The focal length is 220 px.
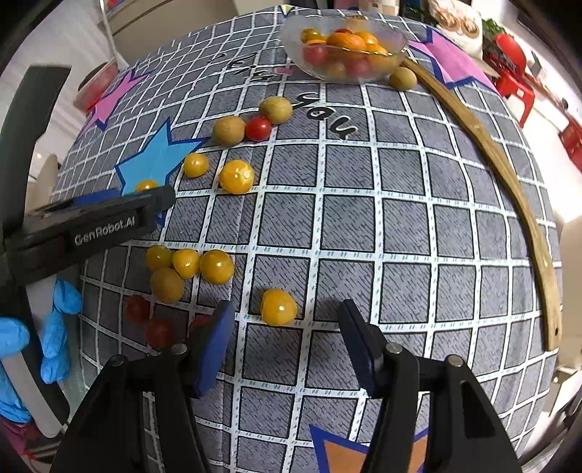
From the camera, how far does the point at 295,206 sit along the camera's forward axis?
145mm

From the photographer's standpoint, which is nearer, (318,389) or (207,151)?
(318,389)

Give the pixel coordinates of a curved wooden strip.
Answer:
(509, 174)

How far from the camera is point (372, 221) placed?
13.4cm

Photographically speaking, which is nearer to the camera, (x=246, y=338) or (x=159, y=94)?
(x=246, y=338)

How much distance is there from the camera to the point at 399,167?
14.0 cm

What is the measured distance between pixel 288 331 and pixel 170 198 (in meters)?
0.129

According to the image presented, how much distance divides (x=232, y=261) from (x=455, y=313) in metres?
0.149

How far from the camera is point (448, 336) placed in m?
0.108

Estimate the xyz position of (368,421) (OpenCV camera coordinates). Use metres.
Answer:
(0.053, 0.110, 0.104)

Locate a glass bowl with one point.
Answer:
(392,62)

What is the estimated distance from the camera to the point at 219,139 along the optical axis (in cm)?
15.4

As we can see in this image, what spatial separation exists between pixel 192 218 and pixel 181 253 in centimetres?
3.5

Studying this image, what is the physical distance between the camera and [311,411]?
4.41 inches

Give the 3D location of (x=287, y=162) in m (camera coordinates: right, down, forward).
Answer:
(0.001, -0.062, 0.154)

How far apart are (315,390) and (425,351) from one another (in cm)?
7.3

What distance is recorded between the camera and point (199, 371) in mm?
63

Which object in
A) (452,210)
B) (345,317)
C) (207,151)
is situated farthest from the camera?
(207,151)

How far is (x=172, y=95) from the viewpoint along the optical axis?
213mm
